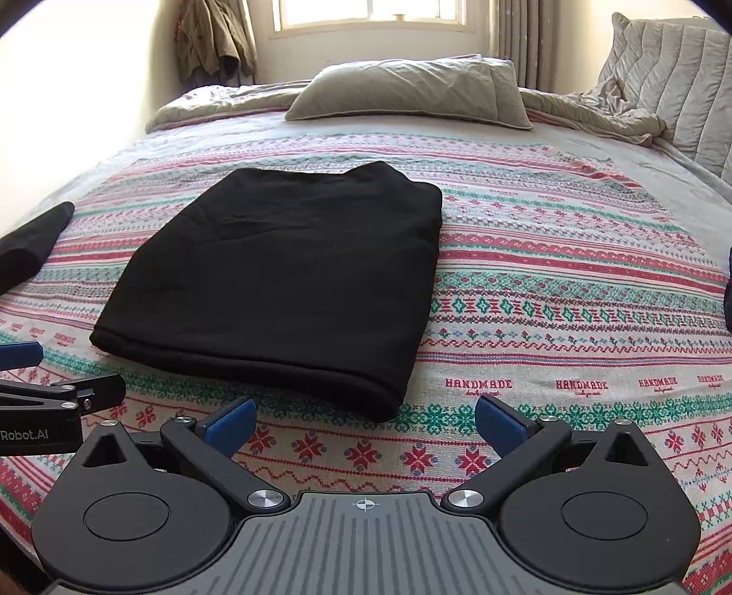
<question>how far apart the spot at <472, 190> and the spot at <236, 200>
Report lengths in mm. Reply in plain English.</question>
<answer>Straight-line distance, the spot at <472, 190> to the spot at <236, 200>: 283 mm.</answer>
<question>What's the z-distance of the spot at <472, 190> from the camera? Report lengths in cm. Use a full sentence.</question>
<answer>From where the picture was taken, the spot at <472, 190> is about 40.0 cm away.</answer>
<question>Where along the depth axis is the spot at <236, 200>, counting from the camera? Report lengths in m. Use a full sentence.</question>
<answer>The depth of the spot at <236, 200> is 0.315 m.</answer>
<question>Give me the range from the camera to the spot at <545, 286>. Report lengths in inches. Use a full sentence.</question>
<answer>In this image, the depth of the spot at <545, 286> is roughly 9.8 in.</answer>
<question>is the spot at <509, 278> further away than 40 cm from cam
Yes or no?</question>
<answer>No</answer>
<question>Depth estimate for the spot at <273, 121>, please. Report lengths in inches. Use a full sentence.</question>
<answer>The distance between the lens and the spot at <273, 121> is 32.7 in.</answer>
